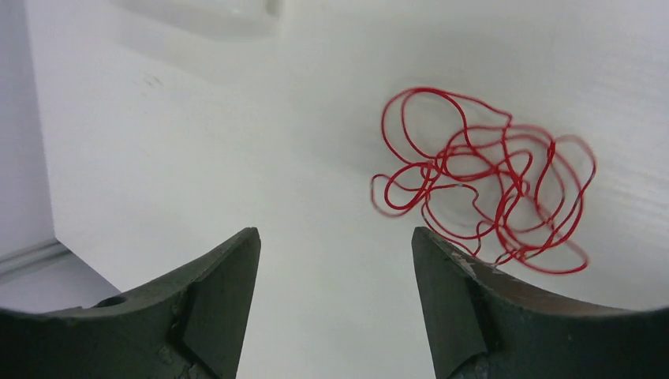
What depth would a depth sensor at the camera report for the surface at (649, 227), in millimeters?
Its depth is about 184 mm.
How far is it from the surface at (649, 227) over to the surface at (259, 150), in millimeters?
My estimate is 272 mm.
Guess how far the surface at (446, 304) is from the lens. Use millimeters.
Around 102 mm.
how far between the surface at (386, 19) and the surface at (5, 185)
Use millimeters.
Straight line: 608 mm.
Farther one, the surface at (259, 150) or the surface at (427, 149)?
My answer is the surface at (259, 150).
Quick one: depth of the surface at (5, 185), in millimeters?
I'd say 503 mm.
